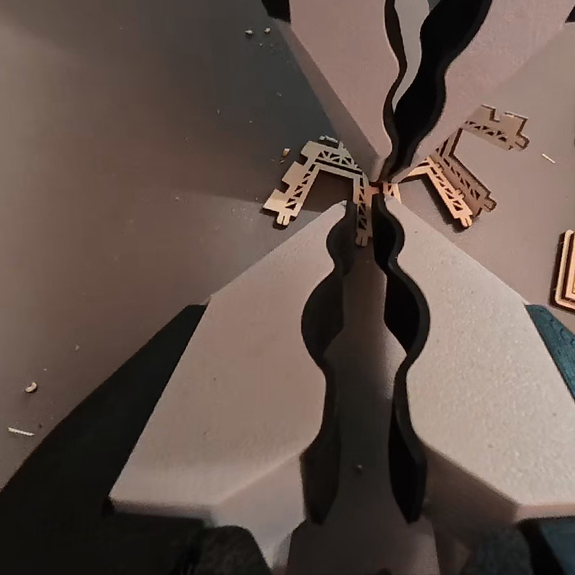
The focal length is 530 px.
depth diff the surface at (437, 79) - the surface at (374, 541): -2.8 centimetres
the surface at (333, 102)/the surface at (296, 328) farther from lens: the surface at (333, 102)
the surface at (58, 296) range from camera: 14.6 centimetres
